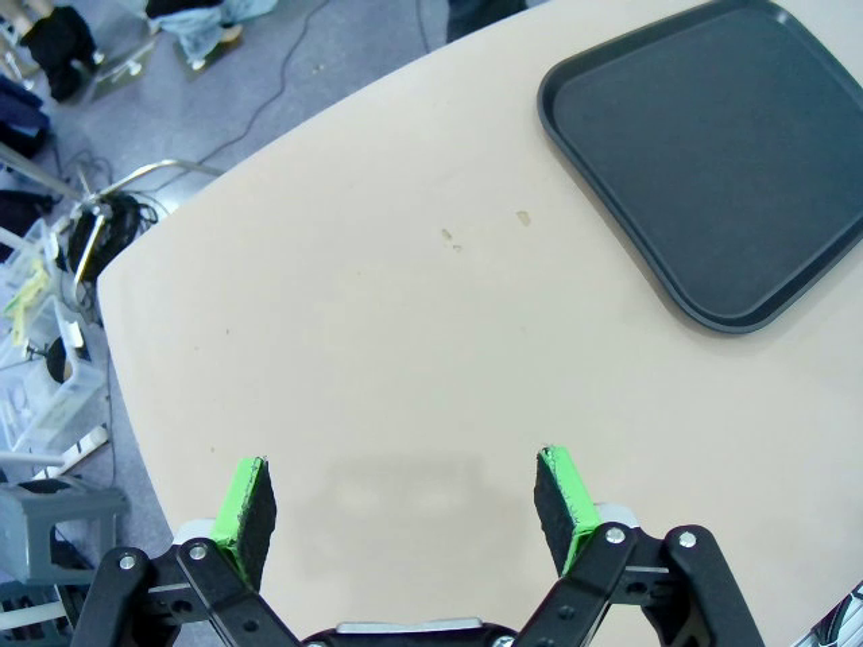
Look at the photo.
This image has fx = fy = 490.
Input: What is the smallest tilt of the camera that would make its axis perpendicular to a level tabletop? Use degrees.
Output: Around 16°.
